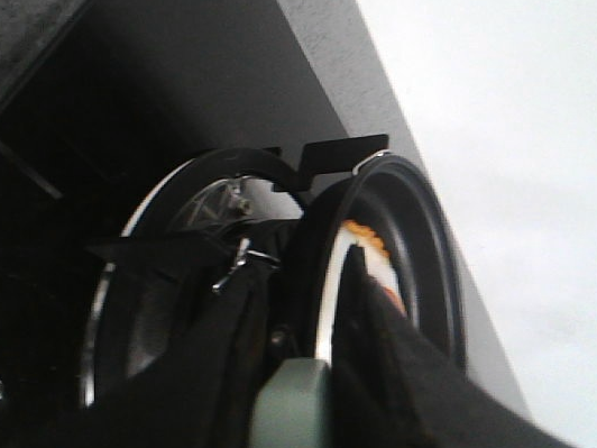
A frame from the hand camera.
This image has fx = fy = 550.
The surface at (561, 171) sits 49cm from the camera.
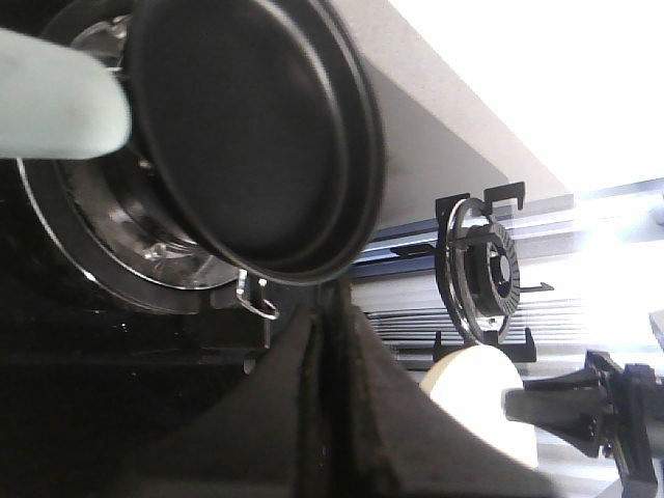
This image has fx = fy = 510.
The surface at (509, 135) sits 85cm from the camera.
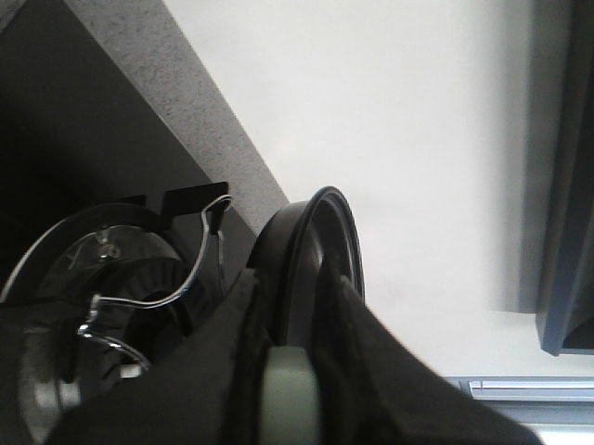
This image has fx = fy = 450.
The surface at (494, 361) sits 103cm from the camera.
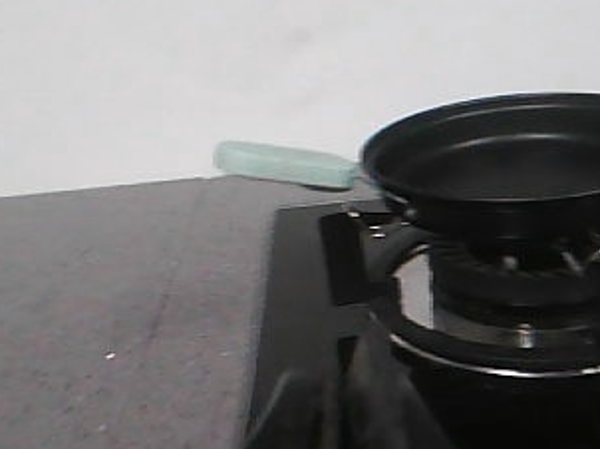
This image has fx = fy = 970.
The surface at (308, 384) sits 12cm from the camera.
